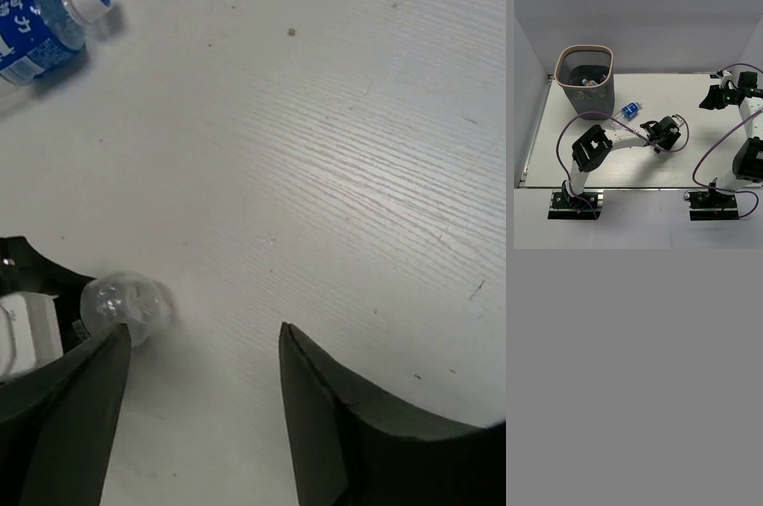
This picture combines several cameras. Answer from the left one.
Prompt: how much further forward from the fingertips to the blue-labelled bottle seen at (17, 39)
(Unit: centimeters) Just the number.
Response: 31.2

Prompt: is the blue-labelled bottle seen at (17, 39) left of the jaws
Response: yes

